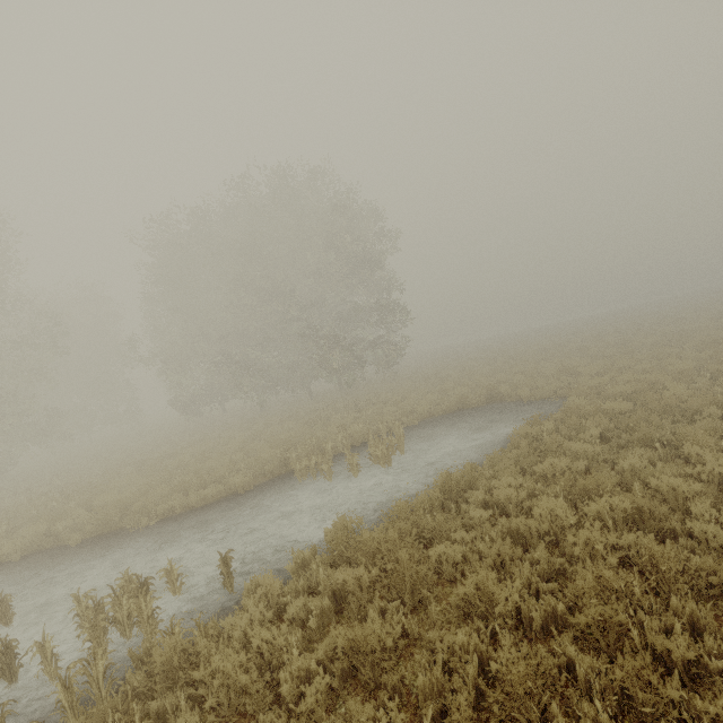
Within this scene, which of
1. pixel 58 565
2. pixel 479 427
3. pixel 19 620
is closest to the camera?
pixel 19 620

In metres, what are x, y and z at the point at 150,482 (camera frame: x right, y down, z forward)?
(-7.77, 4.48, 13.34)

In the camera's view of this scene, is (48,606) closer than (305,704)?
No

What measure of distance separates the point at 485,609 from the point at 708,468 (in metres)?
4.61

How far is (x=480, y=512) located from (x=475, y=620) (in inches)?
89.9

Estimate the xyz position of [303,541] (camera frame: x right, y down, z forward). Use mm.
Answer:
(-1260, 3902, 7828)

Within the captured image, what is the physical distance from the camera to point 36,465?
27172 millimetres

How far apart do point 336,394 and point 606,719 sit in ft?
87.8

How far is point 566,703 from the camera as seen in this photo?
3371 millimetres

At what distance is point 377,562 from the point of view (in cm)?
503

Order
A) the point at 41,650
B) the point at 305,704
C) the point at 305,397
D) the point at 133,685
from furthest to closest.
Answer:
the point at 305,397 → the point at 41,650 → the point at 133,685 → the point at 305,704

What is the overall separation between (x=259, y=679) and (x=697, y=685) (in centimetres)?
424

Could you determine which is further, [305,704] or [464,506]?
[464,506]

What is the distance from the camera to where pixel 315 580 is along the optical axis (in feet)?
19.4

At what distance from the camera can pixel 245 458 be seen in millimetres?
13820

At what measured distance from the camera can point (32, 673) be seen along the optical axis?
5.74 meters

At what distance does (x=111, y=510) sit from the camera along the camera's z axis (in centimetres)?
1109

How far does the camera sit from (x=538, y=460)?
805 cm

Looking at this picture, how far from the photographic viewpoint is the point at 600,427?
358 inches

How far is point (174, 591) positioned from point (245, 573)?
4.17 ft

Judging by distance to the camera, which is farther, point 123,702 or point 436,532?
point 436,532
